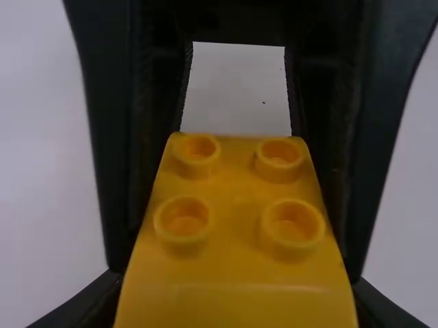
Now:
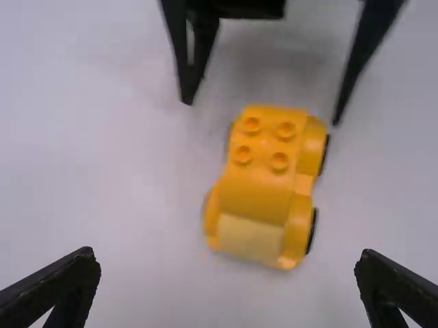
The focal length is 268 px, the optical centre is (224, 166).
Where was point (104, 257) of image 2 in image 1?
out of view
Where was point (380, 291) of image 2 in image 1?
on the gripper
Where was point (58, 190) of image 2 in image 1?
out of view
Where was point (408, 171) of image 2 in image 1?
out of view
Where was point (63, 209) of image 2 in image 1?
out of view
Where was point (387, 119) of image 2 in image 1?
[403, 171]
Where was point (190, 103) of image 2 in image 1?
moved
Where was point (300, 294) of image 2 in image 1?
out of view
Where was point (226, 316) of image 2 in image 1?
out of view
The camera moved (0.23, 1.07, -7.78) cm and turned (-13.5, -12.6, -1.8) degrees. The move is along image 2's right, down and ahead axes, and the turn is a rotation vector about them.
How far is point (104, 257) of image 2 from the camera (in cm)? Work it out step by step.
In image 1: out of view, so can't triangulate
Depth ≈ 17.6 cm
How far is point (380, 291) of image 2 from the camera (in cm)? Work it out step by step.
In image 1: it moves with the camera, so can't triangulate
Depth ≈ 8.0 cm
